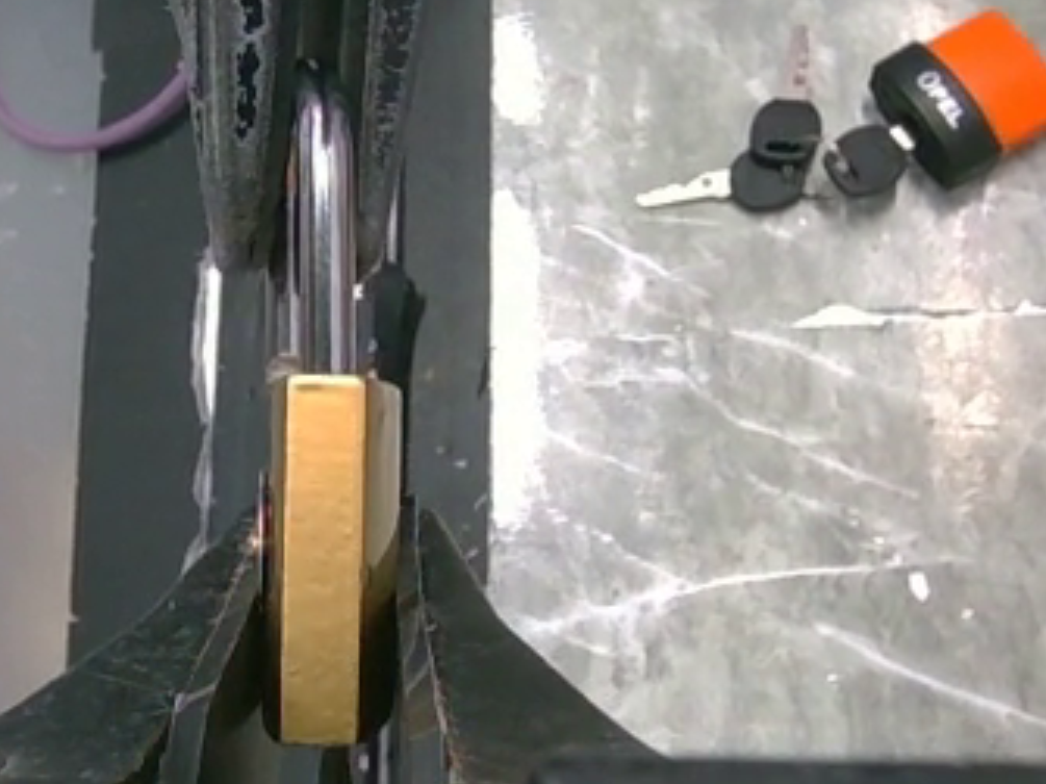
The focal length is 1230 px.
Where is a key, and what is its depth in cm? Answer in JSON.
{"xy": [869, 160], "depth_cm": 38.7}
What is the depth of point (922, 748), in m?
0.359
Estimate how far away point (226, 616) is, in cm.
10.6
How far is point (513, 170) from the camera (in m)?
0.440
